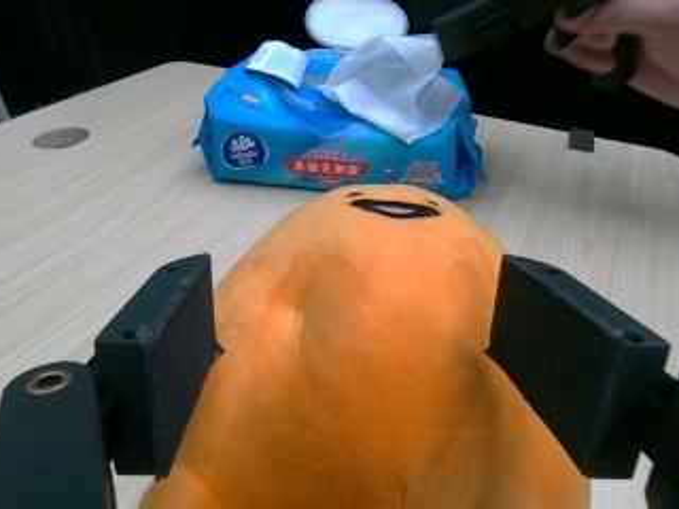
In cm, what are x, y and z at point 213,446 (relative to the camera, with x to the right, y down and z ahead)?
(-2.5, 3.9, 9.1)

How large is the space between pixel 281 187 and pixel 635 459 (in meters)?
0.305

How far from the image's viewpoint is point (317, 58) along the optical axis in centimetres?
36.7

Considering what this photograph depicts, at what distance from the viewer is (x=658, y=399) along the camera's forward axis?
2.73 inches

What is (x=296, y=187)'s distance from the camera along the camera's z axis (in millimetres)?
354

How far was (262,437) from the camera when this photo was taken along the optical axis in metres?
0.091

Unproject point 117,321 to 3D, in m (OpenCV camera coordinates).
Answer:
(-0.035, 0.010, 0.069)

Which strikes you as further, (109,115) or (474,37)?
(109,115)

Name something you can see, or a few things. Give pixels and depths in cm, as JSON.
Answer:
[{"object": "orange plush toy", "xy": [374, 350], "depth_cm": 9.2}]

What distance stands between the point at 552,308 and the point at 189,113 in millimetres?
457

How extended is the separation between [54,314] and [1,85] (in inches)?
76.70

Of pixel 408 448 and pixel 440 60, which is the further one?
pixel 440 60

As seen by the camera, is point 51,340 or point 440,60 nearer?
point 51,340

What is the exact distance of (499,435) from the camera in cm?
9.6

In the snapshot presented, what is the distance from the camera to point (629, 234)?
1.062 ft

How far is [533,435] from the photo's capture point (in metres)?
0.098

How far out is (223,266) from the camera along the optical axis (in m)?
0.278
